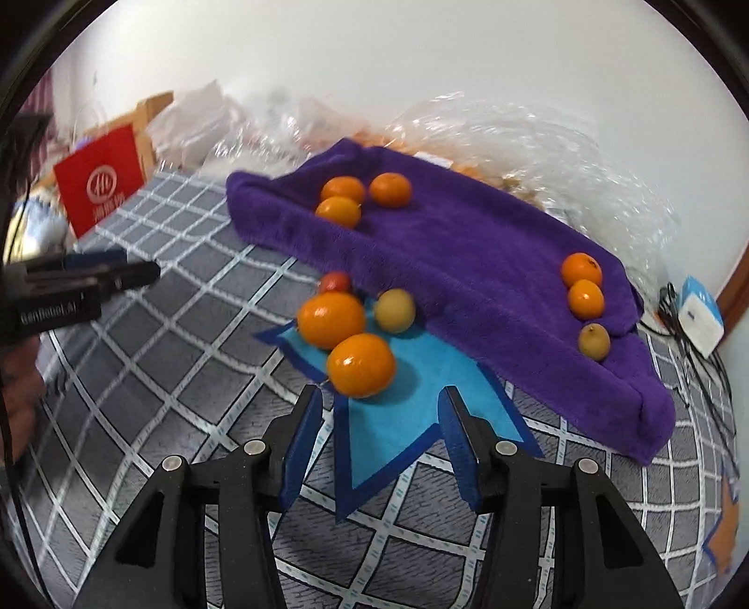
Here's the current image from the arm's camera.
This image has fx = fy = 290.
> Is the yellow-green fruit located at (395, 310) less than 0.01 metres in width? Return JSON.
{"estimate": false}
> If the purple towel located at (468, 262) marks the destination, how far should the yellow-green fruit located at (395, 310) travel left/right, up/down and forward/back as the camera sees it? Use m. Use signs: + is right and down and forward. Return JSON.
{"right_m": 0.064, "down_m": -0.042, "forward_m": 0.067}
